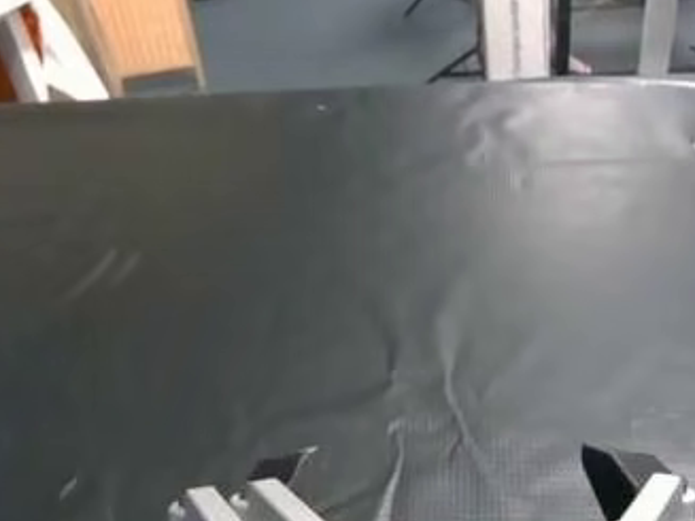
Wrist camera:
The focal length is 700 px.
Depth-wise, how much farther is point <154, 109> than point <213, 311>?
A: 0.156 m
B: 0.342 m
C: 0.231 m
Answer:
C
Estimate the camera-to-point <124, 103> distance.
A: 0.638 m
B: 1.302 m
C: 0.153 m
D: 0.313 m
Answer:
A
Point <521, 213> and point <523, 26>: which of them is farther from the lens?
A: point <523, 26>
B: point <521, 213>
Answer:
A
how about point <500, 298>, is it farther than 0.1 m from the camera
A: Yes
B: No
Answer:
A
